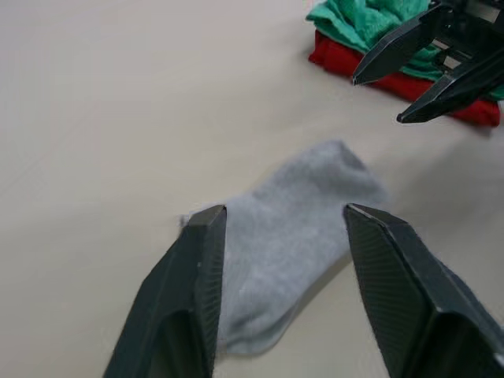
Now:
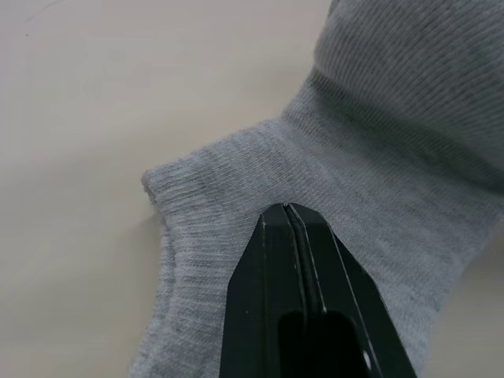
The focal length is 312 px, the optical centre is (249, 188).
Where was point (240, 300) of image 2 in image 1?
on the gripper
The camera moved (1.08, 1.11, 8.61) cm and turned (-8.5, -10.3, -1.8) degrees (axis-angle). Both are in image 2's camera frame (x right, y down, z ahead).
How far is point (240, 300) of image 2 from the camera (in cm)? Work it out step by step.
Same point in image 1: it moves with the camera, so can't triangulate
Depth ≈ 6.1 cm
